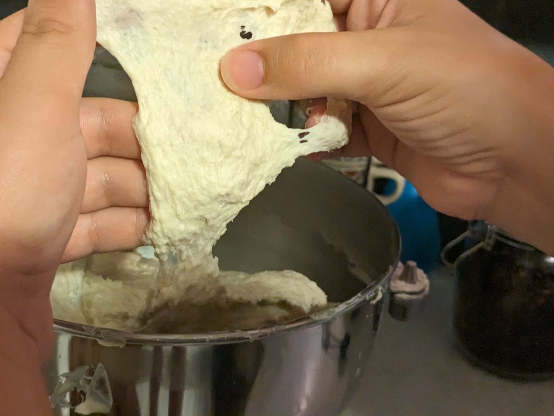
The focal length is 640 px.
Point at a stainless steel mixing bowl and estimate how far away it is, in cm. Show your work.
Position in the image: (271, 354)
Edge pixels: (55, 413), (397, 229)
Span in pixels = √((397 − 55)² + (413 − 229)²) = 388 px
Real span ≈ 22.6 cm
Depth = focal length × real span / span in pixels = 640 × 22.6 / 388 = 37.3 cm
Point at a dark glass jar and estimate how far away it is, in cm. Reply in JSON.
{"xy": [517, 307], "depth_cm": 54.5}
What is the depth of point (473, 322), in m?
0.58
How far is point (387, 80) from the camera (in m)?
0.40
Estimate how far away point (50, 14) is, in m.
0.33
